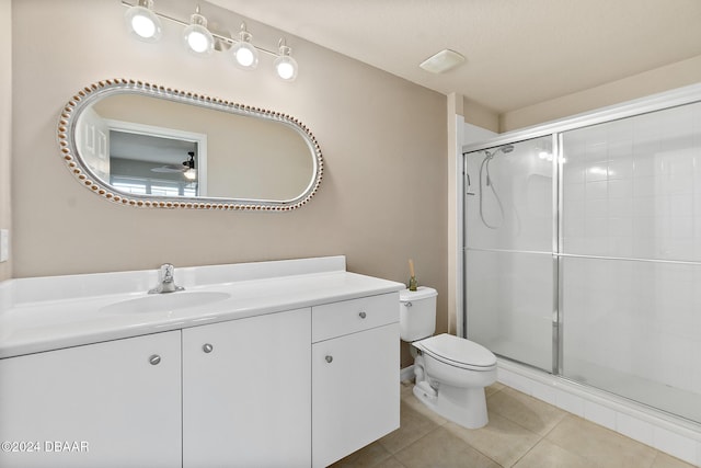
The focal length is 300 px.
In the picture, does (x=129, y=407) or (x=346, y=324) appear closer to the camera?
(x=129, y=407)

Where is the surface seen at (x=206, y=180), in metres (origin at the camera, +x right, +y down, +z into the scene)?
(-0.68, -0.25, 1.43)

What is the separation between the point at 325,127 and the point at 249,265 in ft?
3.01

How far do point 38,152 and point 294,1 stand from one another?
125cm

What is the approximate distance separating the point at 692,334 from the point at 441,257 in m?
1.58

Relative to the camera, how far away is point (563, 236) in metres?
2.09

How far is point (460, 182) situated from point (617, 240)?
1129 millimetres

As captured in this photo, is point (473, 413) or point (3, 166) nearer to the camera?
point (3, 166)

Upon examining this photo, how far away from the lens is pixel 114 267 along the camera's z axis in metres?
1.25

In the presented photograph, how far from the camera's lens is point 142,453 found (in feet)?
2.86

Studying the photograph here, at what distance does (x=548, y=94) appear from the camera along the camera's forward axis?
2.50m

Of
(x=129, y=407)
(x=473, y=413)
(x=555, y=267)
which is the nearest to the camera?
(x=129, y=407)

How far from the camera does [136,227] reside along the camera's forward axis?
4.24ft

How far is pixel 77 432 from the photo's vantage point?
0.79 meters

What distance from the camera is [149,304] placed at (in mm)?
1215

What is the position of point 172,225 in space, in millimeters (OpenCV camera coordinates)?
(-799, -39, 1365)

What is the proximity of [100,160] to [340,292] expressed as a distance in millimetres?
1096

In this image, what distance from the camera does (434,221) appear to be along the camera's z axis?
241 cm

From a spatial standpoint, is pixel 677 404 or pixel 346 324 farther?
pixel 677 404

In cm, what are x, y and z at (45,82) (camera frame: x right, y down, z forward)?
(-114, -56, 113)

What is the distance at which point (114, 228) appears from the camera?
125 centimetres

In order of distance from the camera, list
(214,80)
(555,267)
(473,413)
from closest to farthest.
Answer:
1. (214,80)
2. (473,413)
3. (555,267)

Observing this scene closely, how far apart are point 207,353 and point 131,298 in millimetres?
479
